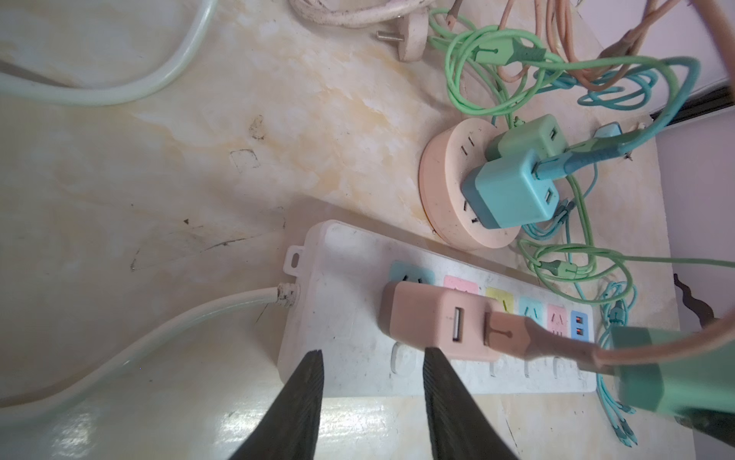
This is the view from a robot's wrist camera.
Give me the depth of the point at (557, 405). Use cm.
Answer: Depth: 26.4 centimeters.
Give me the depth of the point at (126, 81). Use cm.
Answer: Depth: 12.1 centimeters.
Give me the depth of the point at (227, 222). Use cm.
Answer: Depth: 13.5 centimeters.
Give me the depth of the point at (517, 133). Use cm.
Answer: Depth: 19.0 centimeters.
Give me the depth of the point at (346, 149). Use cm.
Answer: Depth: 17.8 centimeters.
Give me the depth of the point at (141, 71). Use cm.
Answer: Depth: 12.4 centimeters.
